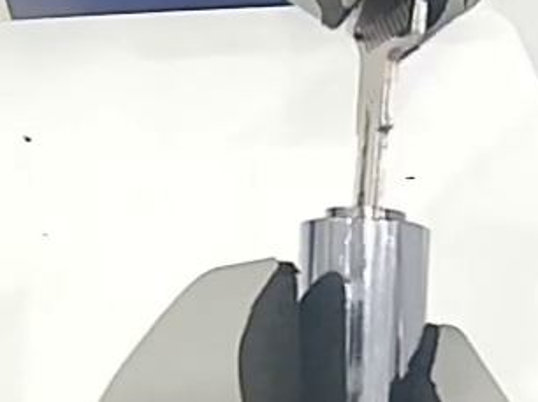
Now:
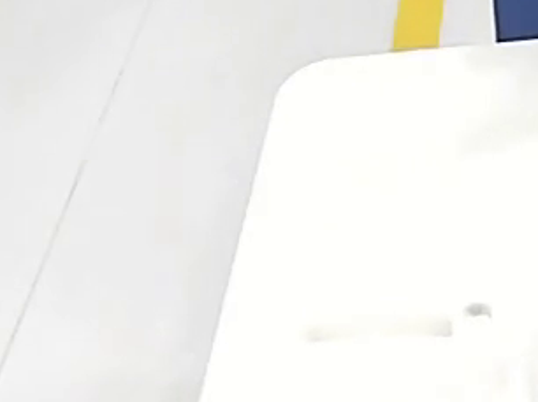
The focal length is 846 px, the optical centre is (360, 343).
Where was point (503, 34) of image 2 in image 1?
[12, 14]
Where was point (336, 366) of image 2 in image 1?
out of view
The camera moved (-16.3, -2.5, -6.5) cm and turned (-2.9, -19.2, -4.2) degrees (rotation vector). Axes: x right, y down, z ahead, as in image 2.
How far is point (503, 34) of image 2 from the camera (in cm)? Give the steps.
Match in image 1: (12, 14)
Lens distortion: too large to triangulate
Depth by eye ≈ 81.5 cm
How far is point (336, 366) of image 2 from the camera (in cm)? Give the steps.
Match in image 1: out of view, so can't triangulate
Depth by eye ≈ 53.0 cm
